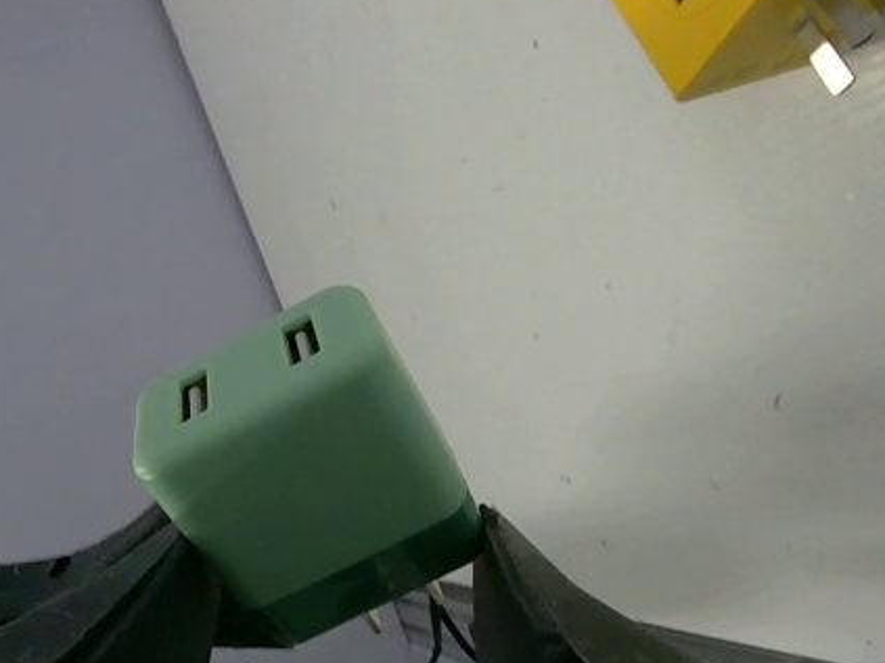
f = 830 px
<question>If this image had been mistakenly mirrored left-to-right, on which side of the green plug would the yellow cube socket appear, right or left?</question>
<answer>left</answer>
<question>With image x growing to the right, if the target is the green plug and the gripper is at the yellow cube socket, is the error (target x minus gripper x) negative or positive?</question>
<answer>negative</answer>
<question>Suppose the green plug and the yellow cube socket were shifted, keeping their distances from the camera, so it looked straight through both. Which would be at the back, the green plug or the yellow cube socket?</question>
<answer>the yellow cube socket</answer>
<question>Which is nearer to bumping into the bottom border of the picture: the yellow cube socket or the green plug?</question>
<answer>the green plug</answer>
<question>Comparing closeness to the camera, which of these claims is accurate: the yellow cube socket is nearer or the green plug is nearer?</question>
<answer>the green plug is nearer</answer>
